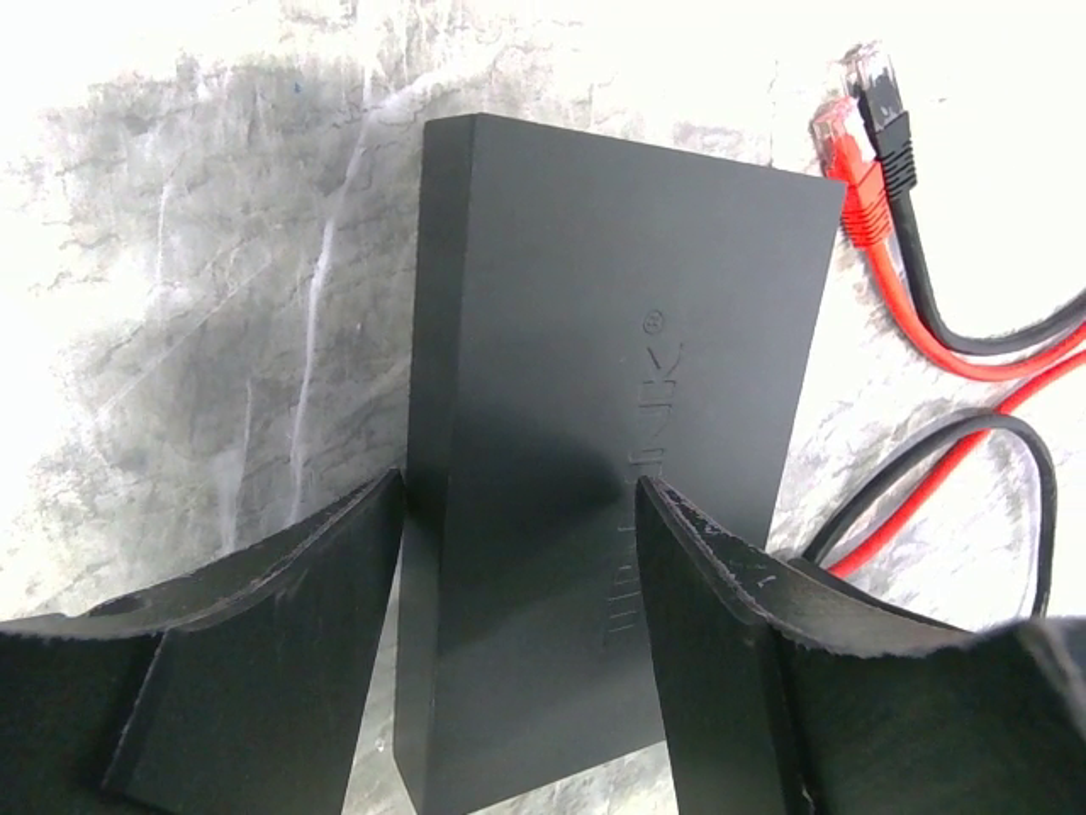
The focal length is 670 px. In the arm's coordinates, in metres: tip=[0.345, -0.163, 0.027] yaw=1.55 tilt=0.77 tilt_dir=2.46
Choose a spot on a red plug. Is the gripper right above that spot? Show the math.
Red plug: pixel (845, 153)
Where the gripper would land: (514, 490)
Error right in the image ~ 0.104 m
Error up in the image ~ 0.076 m
Image right, in the arm's axes = (cos(yaw), sin(yaw)) = (cos(1.55), sin(1.55)) = (0.021, 1.000)
Image up, in the arm's axes = (-sin(yaw), cos(yaw)) = (-1.000, 0.021)
Move = error right * image right + error up * image up = 0.104 * (0.021, 1.000) + 0.076 * (-1.000, 0.021) = (-0.074, 0.106) m
Goal = tip + move = (0.345, -0.163) + (-0.074, 0.106) = (0.271, -0.057) m
Length of the move = sqrt((-0.074)**2 + 0.106**2) = 0.129 m
Lined up (within 0.02 m)? 0.129 >= 0.02, so no
